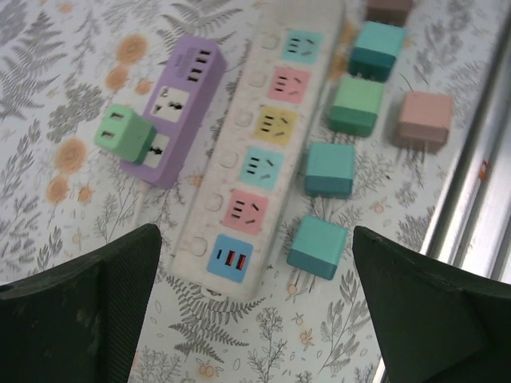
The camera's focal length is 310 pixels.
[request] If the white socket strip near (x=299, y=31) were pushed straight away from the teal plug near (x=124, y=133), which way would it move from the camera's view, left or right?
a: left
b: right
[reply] b
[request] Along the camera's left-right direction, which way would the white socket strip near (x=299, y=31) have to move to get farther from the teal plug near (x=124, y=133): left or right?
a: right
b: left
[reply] a
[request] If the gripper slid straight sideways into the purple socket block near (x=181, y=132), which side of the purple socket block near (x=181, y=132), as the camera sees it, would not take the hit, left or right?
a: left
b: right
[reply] a
